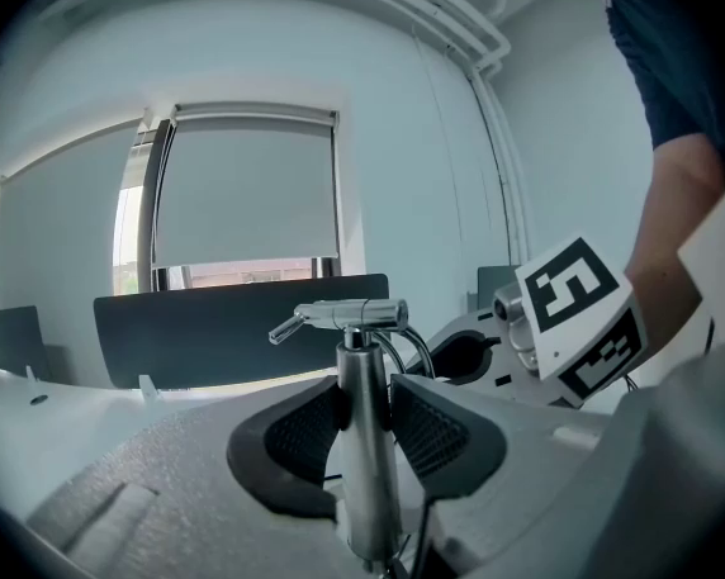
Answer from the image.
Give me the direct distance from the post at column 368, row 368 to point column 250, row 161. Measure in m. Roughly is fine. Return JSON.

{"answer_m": 0.88}

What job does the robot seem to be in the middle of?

Gripping or handling a faucet

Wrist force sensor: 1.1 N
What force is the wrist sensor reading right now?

1.1 N

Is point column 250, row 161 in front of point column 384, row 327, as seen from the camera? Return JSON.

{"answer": false}

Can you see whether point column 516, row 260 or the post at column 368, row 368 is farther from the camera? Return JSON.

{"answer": "point column 516, row 260"}

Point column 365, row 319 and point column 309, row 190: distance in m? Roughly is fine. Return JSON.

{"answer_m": 0.80}

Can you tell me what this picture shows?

A gripper with dark padded fingers closes around a shiny metal faucet in a pale room with a shaded window, while a person's arm and another device with black-and-white markers are at the right.

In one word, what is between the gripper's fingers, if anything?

Faucet

